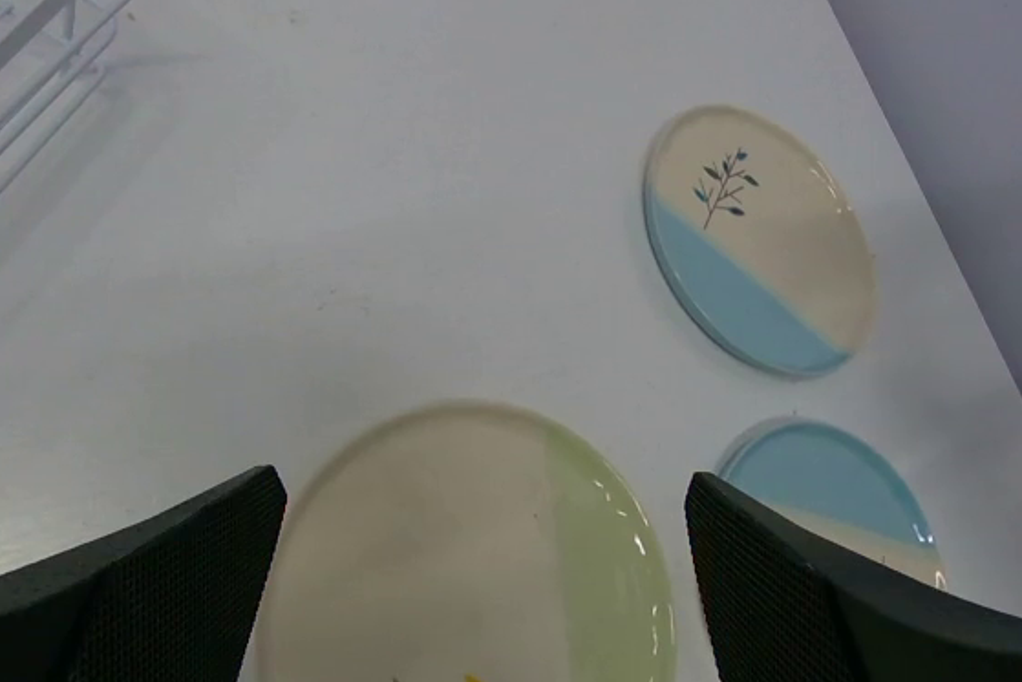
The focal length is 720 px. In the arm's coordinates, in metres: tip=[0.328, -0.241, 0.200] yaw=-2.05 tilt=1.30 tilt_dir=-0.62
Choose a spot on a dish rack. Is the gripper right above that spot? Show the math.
Dish rack: at (21, 28)
Spot straight below the gripper: (302, 585)
Gap right in the image ≈ -0.157 m
Gap up in the image ≈ 0.235 m
Image right, in the arm's axes = (cos(yaw), sin(yaw)) = (cos(-2.05), sin(-2.05)) = (-0.461, -0.887)
Image up, in the arm's axes = (-sin(yaw), cos(yaw)) = (0.887, -0.461)
Move = gap right · image right + gap up · image up = -0.157 · (-0.461, -0.887) + 0.235 · (0.887, -0.461) = (0.281, 0.031) m
Goal = tip + move = (0.328, -0.241) + (0.281, 0.031) = (0.609, -0.210) m
Distance to move = √(0.281² + 0.031²) = 0.283 m
Lined up (within 0.02 m)? 0.283 ≥ 0.02, so no
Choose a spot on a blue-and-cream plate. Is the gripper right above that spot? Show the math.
Blue-and-cream plate: at (809, 468)
Spot straight below the gripper: (302, 585)
Gap right in the image ≈ 0.308 m
Gap up in the image ≈ 0.094 m
Image right, in the arm's axes = (cos(yaw), sin(yaw)) = (cos(-2.05), sin(-2.05)) = (-0.461, -0.887)
Image up, in the arm's axes = (-sin(yaw), cos(yaw)) = (0.887, -0.461)
Move = gap right · image right + gap up · image up = 0.308 · (-0.461, -0.887) + 0.094 · (0.887, -0.461) = (-0.059, -0.317) m
Goal = tip + move = (0.328, -0.241) + (-0.059, -0.317) = (0.269, -0.558) m
Distance to move = √((-0.059)² + (-0.317)²) = 0.322 m
Lined up (within 0.02 m)? 0.322 ≥ 0.02, so no
